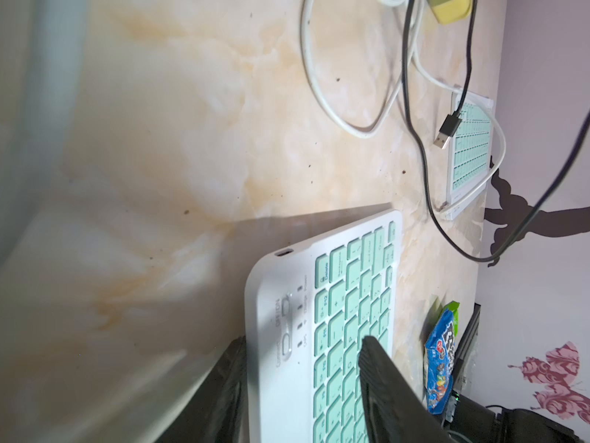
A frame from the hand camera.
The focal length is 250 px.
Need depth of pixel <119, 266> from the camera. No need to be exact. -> About 7 cm
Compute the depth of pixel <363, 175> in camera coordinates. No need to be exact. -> About 16 cm
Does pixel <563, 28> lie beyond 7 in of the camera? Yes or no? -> Yes
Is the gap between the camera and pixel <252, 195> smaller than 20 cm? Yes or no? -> Yes
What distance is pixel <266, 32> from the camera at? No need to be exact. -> About 9 cm
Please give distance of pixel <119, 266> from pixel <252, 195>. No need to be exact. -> About 5 cm
